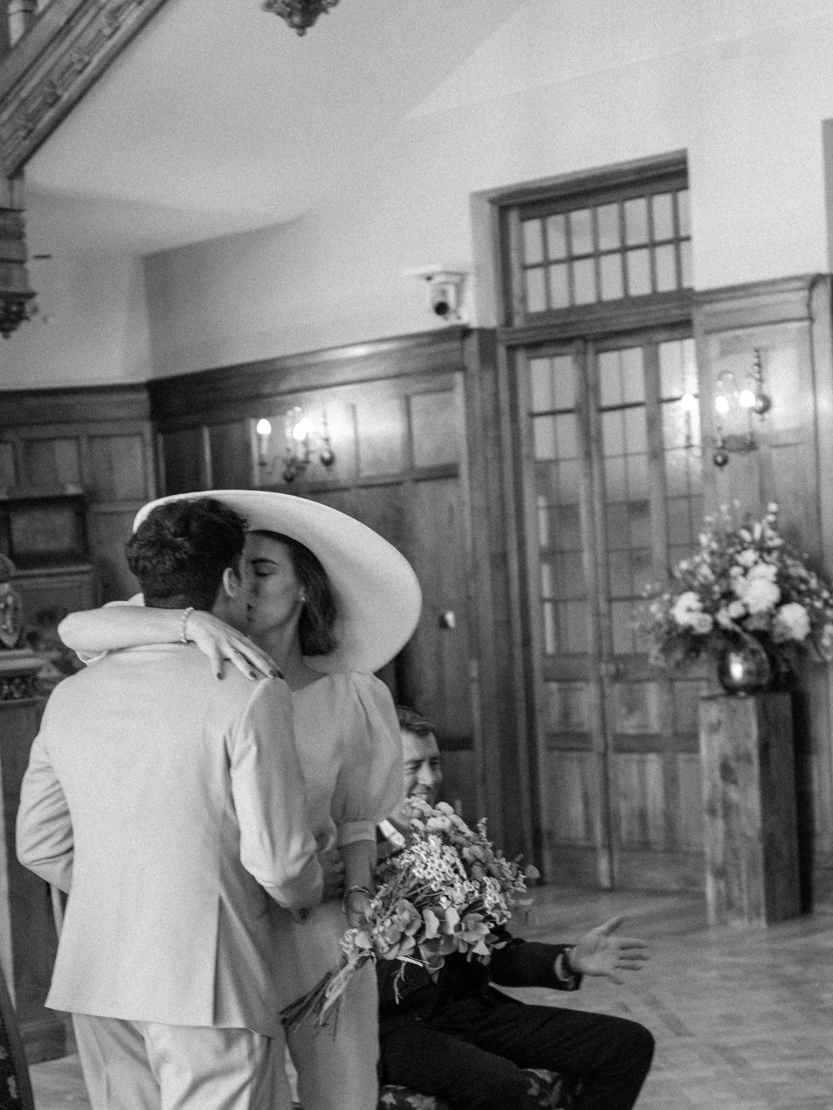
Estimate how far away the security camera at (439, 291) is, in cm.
949.2
